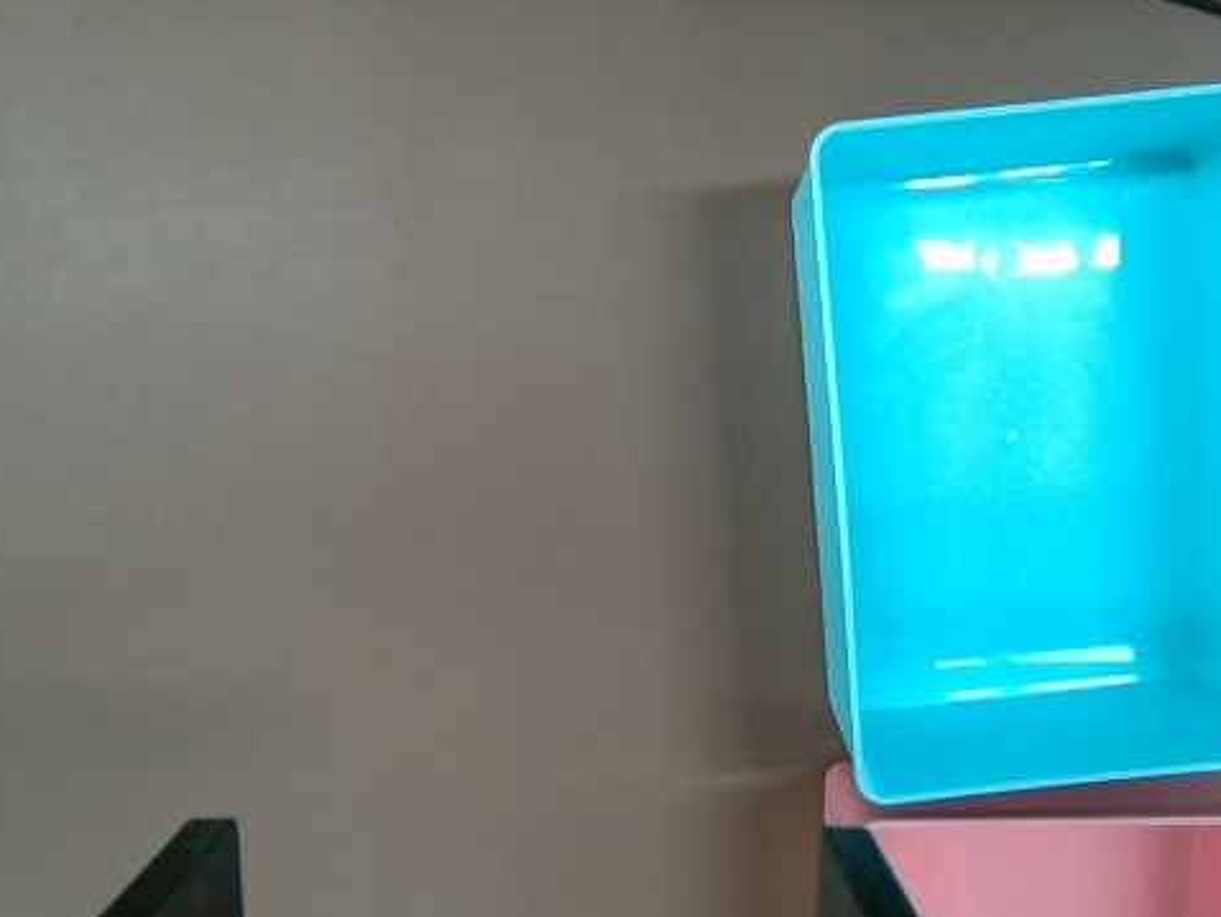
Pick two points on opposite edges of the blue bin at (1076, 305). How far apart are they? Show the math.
True span ≈ 31.6 cm
Opposite edges: (1065, 104), (1115, 776)
Apparent span = √((1115 − 1065)² + (776 − 104)²) = 674 px
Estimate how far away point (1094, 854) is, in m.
0.570
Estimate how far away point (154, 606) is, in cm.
56.1
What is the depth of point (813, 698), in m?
0.566
